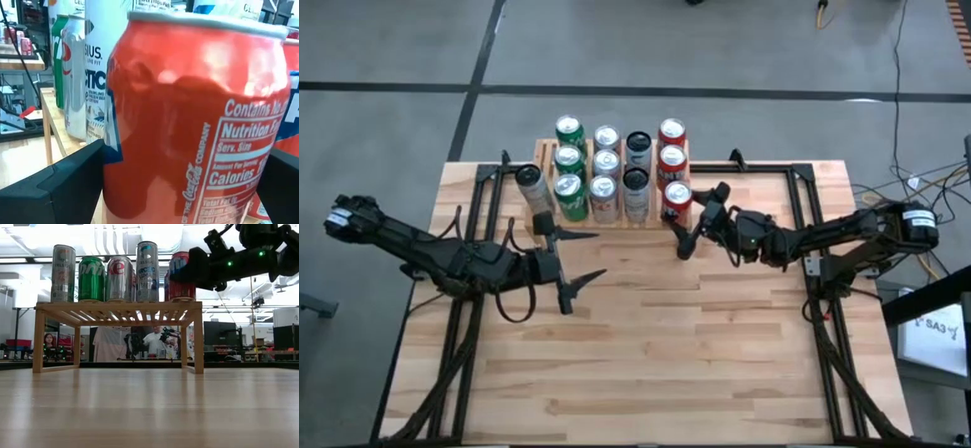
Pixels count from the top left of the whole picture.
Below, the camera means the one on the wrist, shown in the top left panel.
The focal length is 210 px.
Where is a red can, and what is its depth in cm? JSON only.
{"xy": [194, 129], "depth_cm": 5.7}
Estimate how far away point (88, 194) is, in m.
0.082
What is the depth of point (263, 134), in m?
0.063
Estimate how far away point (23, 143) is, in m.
0.490
